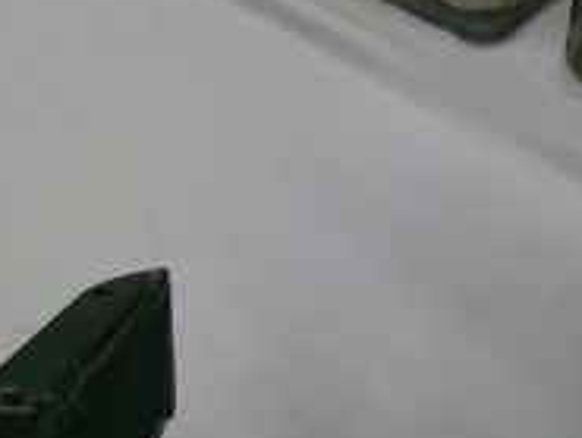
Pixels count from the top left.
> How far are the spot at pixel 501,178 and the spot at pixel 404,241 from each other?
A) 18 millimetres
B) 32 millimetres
B)
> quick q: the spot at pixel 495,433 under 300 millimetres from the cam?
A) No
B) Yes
B)
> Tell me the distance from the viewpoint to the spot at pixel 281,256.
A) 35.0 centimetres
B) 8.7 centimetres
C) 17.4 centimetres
C)
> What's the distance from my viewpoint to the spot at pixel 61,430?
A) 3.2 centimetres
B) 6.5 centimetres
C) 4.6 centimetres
B)
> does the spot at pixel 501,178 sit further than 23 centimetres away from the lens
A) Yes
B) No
B)
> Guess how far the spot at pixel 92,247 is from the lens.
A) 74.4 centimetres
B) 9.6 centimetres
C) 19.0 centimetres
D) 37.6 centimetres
C)
